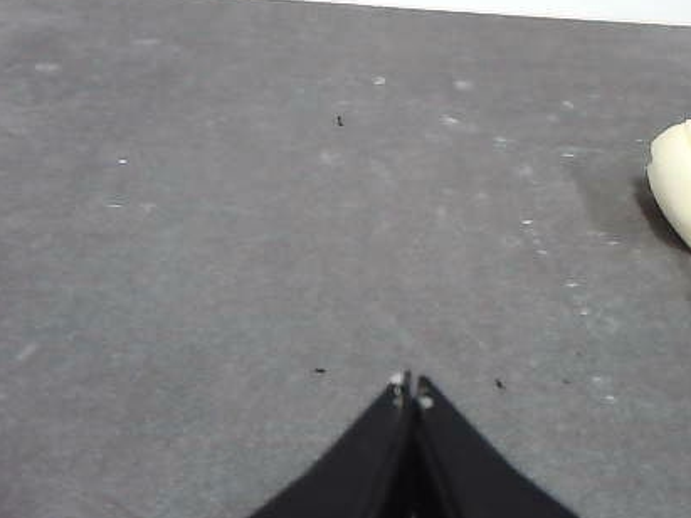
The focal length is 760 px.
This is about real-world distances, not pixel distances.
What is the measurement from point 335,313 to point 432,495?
23.9cm

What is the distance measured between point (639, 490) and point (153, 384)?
181 millimetres

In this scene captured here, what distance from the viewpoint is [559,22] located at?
71.5 cm

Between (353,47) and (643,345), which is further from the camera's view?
(353,47)

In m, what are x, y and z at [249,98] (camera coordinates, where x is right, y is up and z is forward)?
(-0.065, 0.110, 0.528)

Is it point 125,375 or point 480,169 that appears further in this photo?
point 480,169

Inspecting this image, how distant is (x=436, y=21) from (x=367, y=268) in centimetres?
40.9

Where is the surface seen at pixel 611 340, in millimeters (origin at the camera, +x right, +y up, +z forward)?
(116, -36, 327)

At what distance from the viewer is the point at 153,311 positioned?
0.334m

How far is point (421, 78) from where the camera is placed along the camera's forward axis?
580 millimetres

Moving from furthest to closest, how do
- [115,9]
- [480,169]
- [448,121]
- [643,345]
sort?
[115,9] > [448,121] > [480,169] > [643,345]

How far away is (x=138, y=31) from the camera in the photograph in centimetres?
63.0

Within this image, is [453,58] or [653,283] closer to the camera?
[653,283]

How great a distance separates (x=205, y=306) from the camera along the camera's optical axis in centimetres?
33.8

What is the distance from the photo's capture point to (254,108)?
20.28 inches

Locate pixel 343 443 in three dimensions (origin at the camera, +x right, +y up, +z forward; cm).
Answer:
(0.0, -2.5, 10.5)

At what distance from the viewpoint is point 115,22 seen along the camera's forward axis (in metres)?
0.643

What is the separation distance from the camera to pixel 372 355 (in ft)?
1.032

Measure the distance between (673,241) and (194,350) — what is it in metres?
0.255

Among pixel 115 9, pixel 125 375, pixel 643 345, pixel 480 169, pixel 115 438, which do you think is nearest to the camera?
pixel 115 438

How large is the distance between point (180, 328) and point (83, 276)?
0.197ft

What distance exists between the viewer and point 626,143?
0.499 metres

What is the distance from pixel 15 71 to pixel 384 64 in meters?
0.263
